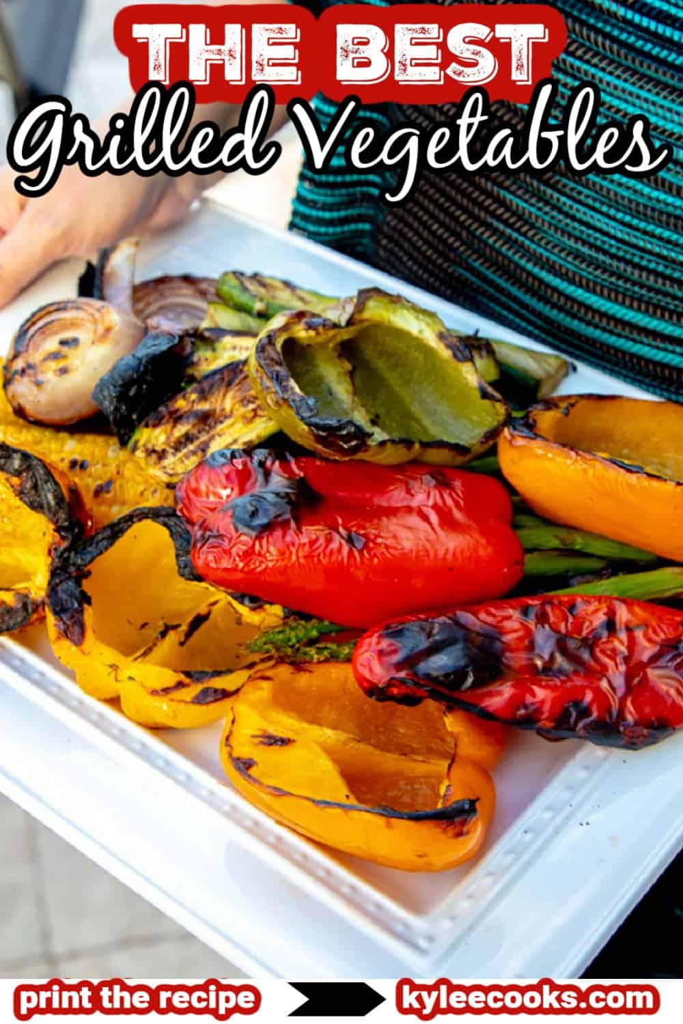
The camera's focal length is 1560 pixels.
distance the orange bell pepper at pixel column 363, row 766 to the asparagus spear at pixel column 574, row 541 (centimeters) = 9.9
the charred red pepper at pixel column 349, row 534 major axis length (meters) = 0.102
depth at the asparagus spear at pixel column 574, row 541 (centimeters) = 48.6
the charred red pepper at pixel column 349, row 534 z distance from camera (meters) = 0.460
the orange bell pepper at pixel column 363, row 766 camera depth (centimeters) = 45.1
